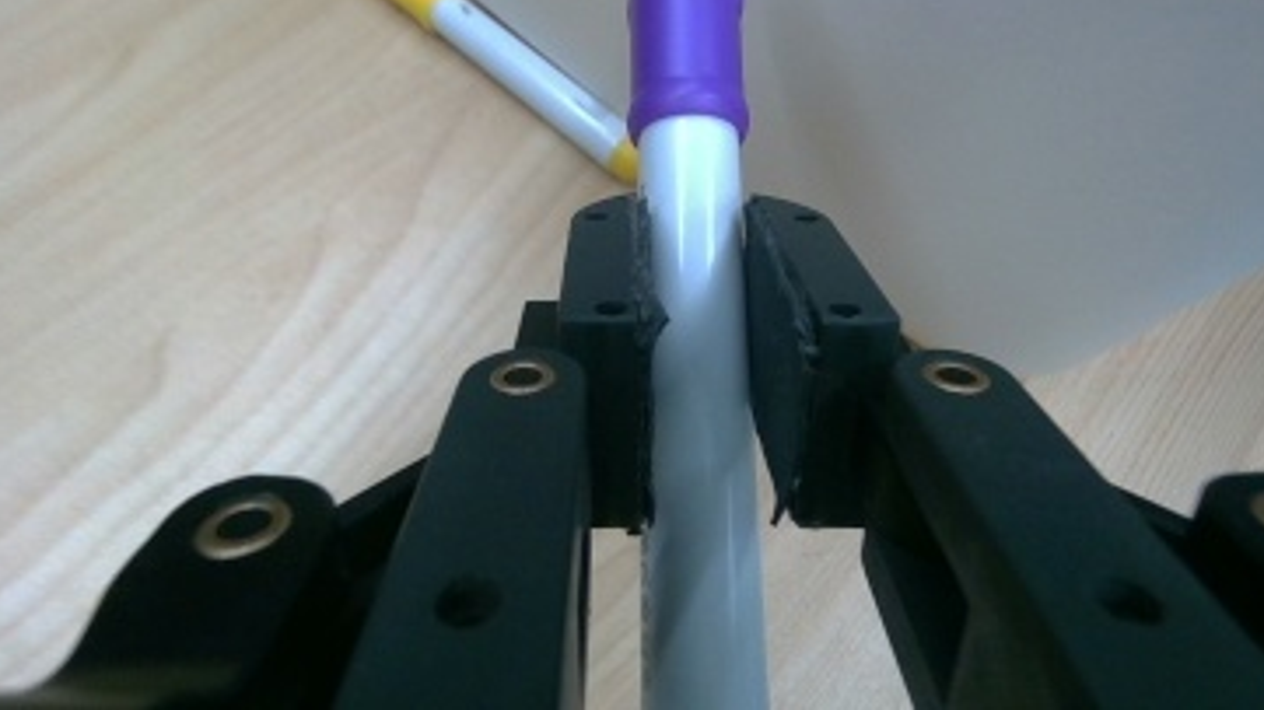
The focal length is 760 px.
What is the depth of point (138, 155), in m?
0.230
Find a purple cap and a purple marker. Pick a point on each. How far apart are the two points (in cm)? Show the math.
Purple cap: at (688, 1), depth ≈ 12.0 cm
Purple marker: at (688, 120), depth ≈ 11.6 cm
Gap across the image ≈ 2.0 cm
Depth gap = 12.0 - 11.6 = 0.4 cm
Total distance = √(gap across the image² + depth gap²) = √(2.0² + 0.4²) = 2.0 cm
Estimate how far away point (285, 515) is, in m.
0.062
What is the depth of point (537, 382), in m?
0.079
